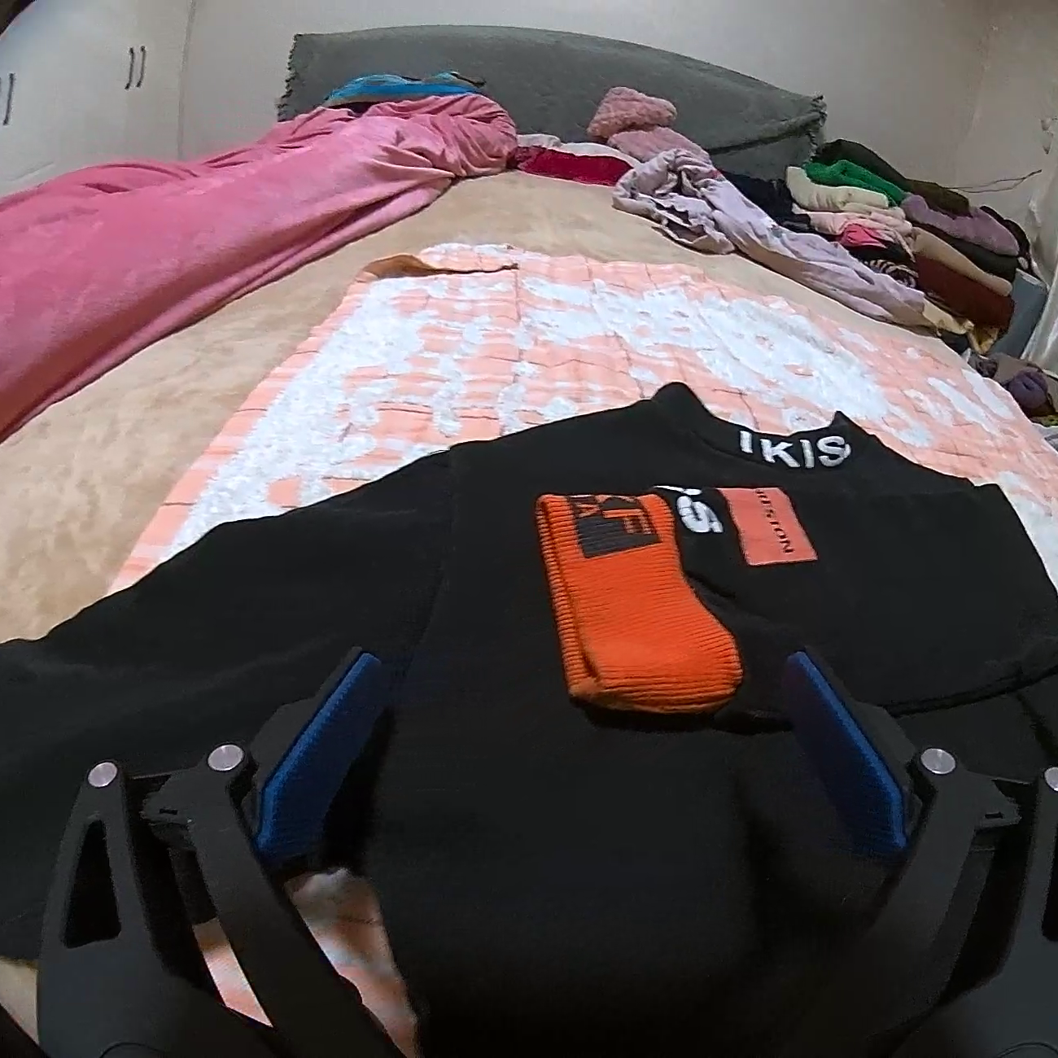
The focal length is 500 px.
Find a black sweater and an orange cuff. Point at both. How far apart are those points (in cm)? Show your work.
Black sweater: at (866, 587), depth ≈ 20.5 cm
Orange cuff: at (634, 611), depth ≈ 16.7 cm
Gap across the image ≈ 11.5 cm
Depth gap = 20.5 - 16.7 = 3.8 cm
Total distance = √(gap across the image² + depth gap²) = √(11.5² + 3.8²) = 12.1 cm
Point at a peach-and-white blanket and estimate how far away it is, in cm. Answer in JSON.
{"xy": [548, 343], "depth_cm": 34.2}
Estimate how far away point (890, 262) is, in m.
1.28
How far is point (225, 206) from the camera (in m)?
0.35
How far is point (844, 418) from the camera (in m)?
0.30
